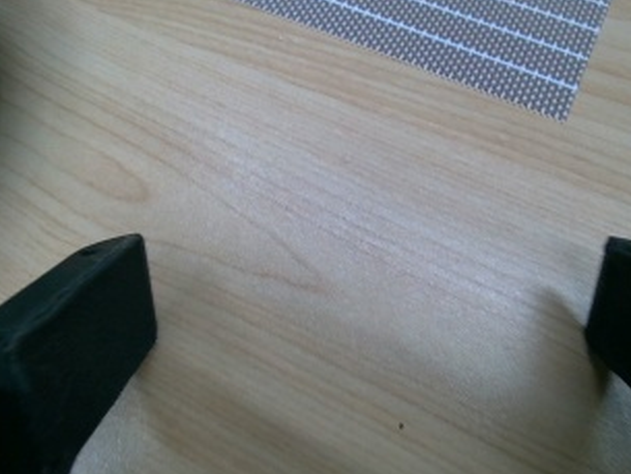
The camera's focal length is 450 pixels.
distance from camera to the spot at pixel 269,129: 4.7 in
lens-to-spot at pixel 377,354 distance: 3.7 in
the spot at pixel 381,23 to the spot at pixel 389,361 depth separation: 1.6 in
3D distance between the spot at pixel 365,261 and the spot at pixel 389,361: 0.9 in
sensor-to-spot at pixel 541,119 distance: 4.6 in
Euclidean distance the spot at pixel 541,119 to the spot at pixel 269,129: 2.9 in
